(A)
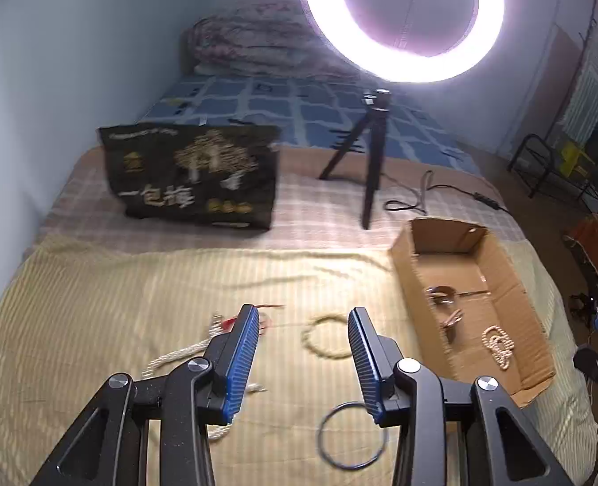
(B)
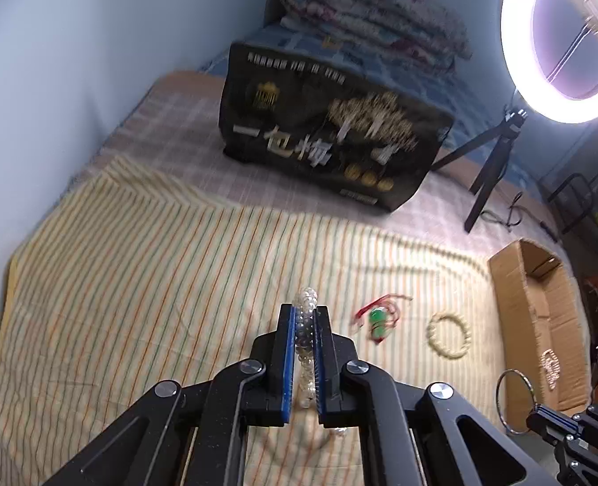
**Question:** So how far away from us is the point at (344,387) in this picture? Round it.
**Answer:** 7 cm.

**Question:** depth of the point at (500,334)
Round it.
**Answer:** 27 cm.

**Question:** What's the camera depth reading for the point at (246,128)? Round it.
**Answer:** 28 cm.

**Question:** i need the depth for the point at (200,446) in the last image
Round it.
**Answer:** 4 cm.

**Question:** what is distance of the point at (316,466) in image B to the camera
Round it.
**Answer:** 17 cm.

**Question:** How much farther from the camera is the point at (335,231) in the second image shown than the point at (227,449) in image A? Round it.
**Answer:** 10 cm.

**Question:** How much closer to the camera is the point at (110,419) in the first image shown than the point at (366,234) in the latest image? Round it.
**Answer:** 25 cm.

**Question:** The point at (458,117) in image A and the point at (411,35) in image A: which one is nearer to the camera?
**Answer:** The point at (411,35) in image A.

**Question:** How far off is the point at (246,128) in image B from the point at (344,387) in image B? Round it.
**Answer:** 28 cm.

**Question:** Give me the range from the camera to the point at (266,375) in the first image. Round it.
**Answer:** 25 cm.

